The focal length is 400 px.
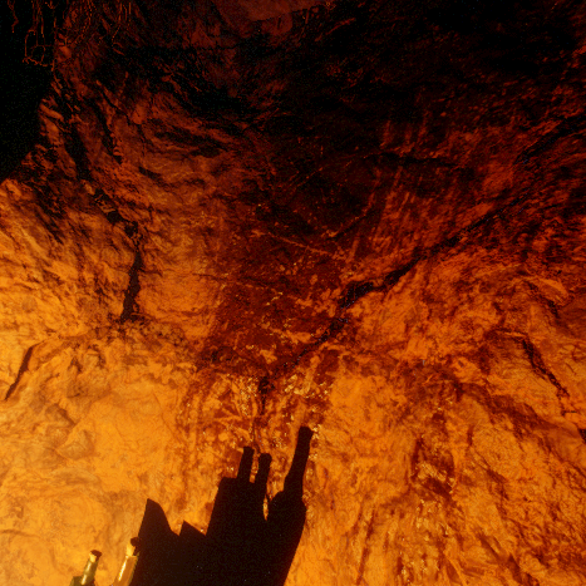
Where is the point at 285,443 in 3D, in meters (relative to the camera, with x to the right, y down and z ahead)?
(-0.04, 0.74, 1.94)

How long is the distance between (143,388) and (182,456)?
1.64 ft

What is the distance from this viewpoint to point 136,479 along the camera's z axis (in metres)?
2.37

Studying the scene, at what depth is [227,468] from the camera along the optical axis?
2.07 m

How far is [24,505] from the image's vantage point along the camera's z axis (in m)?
2.37

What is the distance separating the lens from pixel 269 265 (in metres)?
2.36

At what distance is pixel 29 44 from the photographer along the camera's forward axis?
83.2 inches

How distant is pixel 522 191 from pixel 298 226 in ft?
3.87

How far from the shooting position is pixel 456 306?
1463 millimetres

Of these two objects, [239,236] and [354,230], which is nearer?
[354,230]

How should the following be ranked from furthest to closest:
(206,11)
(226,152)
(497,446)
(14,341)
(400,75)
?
(206,11), (226,152), (400,75), (14,341), (497,446)

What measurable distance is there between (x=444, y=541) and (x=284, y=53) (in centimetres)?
293

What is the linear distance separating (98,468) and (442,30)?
3129 millimetres

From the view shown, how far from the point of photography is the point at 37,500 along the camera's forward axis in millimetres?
2403

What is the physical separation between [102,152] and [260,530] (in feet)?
7.52

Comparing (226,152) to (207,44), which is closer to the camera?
(226,152)

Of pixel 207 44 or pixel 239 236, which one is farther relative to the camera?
pixel 207 44

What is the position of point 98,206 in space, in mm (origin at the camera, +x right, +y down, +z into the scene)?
(-1152, -506, 2337)

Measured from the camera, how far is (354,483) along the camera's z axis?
64.7 inches

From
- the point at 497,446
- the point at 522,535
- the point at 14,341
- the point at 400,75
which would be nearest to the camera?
the point at 522,535

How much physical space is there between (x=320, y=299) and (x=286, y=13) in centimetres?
208

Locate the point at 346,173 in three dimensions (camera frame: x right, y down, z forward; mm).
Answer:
(292, -653, 2287)

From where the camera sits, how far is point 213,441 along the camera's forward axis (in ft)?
6.99
